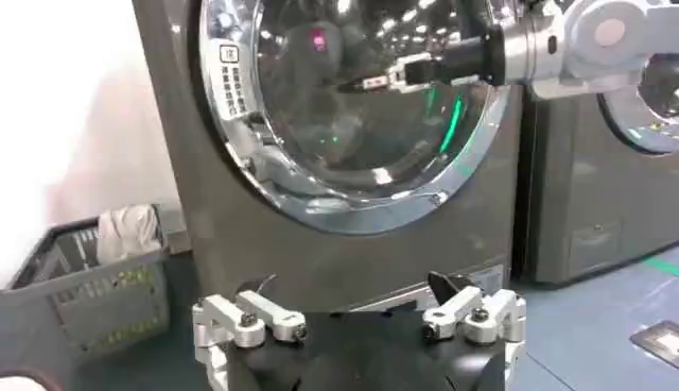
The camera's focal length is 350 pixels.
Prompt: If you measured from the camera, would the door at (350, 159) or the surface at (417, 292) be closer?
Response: The door at (350, 159).

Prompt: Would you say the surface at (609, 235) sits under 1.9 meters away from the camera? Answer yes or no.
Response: Yes.

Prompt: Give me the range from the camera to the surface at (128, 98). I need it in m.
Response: About 1.225 meters.

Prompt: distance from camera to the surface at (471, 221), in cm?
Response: About 73.0 centimeters.

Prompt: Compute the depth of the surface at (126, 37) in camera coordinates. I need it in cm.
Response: About 118.0 centimeters.

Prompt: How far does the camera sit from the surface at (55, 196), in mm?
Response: About 1199 millimeters.

